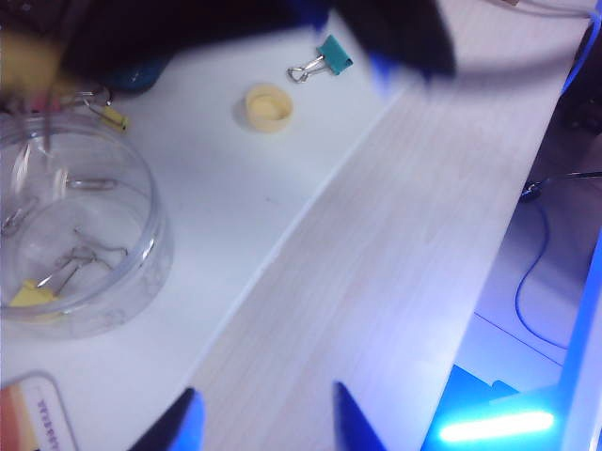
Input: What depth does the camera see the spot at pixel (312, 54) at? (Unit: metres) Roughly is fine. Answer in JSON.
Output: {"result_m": 0.34}
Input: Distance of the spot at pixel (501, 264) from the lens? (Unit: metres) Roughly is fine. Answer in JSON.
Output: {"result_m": 1.35}
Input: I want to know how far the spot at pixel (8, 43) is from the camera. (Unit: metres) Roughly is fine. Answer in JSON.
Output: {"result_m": 0.13}
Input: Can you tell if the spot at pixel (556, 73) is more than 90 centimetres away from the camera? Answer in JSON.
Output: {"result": false}
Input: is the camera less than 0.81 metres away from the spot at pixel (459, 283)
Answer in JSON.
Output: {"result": true}
